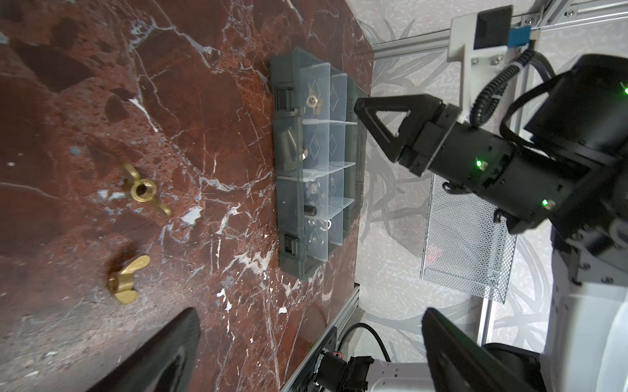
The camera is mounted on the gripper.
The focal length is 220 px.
1. Now determine: the spot at [529, 354] or the spot at [226, 159], which is farther from the camera?
The spot at [529, 354]
2. how far away is the brass wing nut at [312, 98] from the camera in this shot
[centimetres]
Around 32.5 cm
3. Is the spot at [569, 337] farther from the camera than the spot at [106, 250], or is it the other way around?
The spot at [569, 337]
4. i need the depth for the spot at [400, 203]
[centimetres]
Around 69.9 cm
